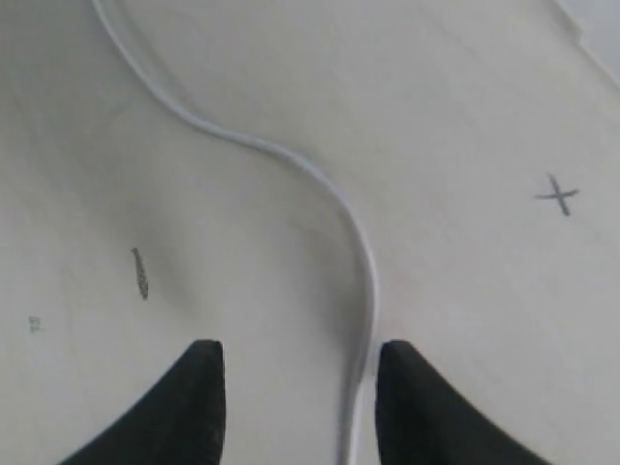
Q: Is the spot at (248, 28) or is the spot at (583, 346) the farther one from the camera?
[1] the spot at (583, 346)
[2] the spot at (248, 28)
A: [2]
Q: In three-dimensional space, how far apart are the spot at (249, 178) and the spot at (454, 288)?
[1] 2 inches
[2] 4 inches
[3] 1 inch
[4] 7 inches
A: [1]
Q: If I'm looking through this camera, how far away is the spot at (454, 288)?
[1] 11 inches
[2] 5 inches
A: [2]
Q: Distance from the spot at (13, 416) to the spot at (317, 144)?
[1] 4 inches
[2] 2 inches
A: [1]
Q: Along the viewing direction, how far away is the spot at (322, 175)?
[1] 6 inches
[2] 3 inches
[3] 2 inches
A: [1]
